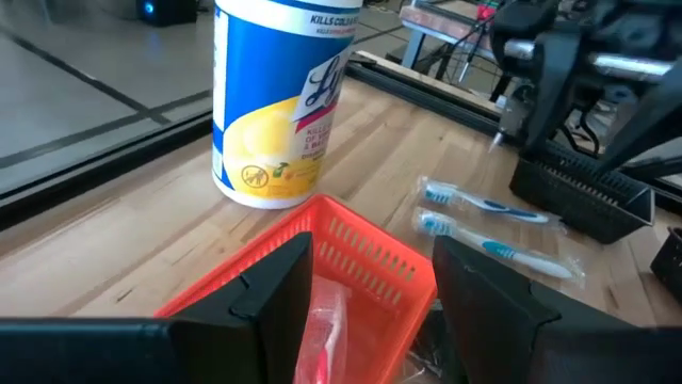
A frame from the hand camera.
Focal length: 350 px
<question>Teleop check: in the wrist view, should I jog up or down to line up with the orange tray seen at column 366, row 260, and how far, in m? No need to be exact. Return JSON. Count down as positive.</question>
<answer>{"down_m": 0.08}</answer>
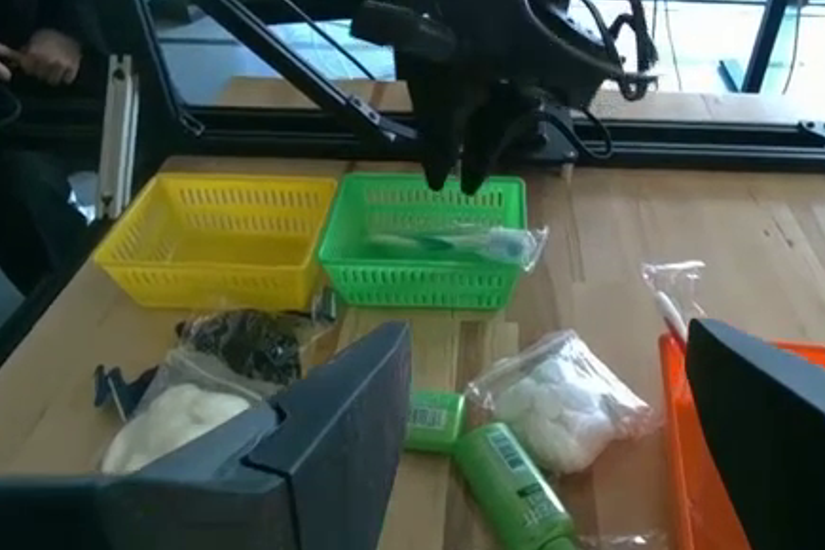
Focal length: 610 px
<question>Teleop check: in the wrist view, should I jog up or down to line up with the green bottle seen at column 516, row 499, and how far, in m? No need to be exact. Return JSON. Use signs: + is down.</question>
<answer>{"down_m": 0.19}</answer>
